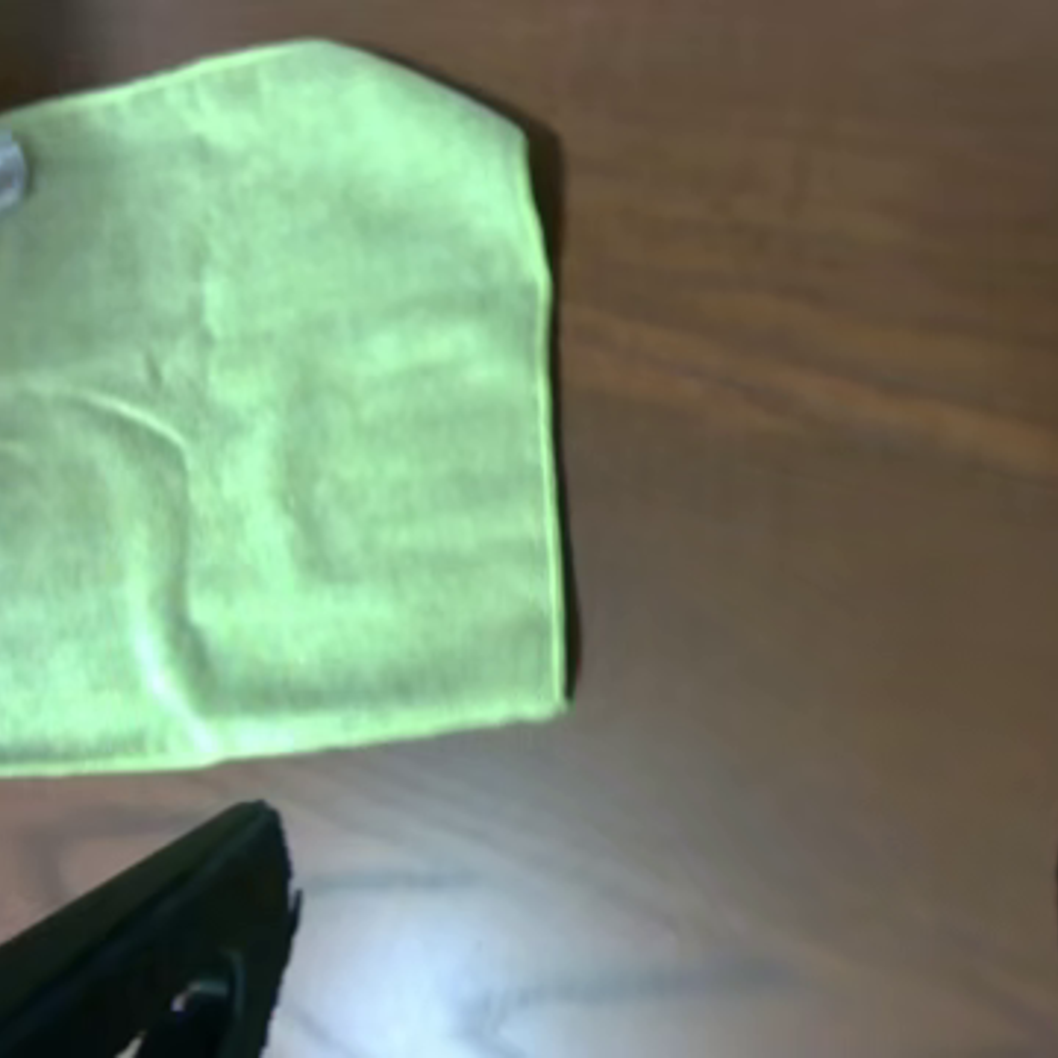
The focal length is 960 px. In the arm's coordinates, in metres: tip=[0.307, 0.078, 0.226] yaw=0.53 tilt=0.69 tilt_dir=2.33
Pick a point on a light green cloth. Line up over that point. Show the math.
Light green cloth: at (221, 553)
Going straight down, the gripper lands at: (795, 790)
Offset right in the image: about -0.225 m
Offset up in the image: about 0.089 m
Image right, in the arm's axes = (cos(yaw), sin(yaw)) = (cos(0.53), sin(0.53)) = (0.863, 0.506)
Image up, in the arm's axes = (-sin(yaw), cos(yaw)) = (-0.506, 0.863)
Move = offset right * image right + offset up * image up = -0.225 * (0.863, 0.506) + 0.089 * (-0.506, 0.863) = (-0.239, -0.037) m
Target = tip + move = (0.307, 0.078) + (-0.239, -0.037) = (0.068, 0.041) m
Distance to move = sqrt((-0.239)^2 + (-0.037)^2) = 0.242 m
Already lined up (within 0.02 m)? 0.242 >= 0.02, so no
